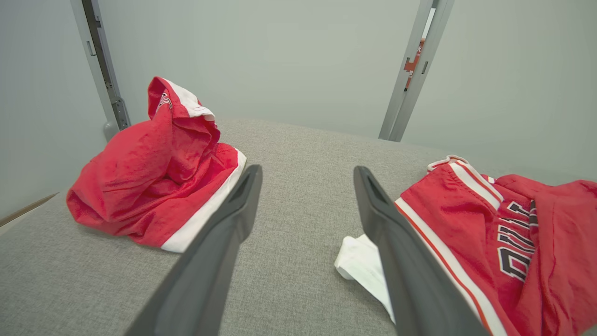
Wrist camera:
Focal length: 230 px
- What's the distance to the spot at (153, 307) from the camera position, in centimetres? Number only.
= 5.2
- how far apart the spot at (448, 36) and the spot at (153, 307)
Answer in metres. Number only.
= 0.793
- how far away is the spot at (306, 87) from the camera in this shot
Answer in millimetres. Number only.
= 722
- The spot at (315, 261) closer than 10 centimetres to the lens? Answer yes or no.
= no
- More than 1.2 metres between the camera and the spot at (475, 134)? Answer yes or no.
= no
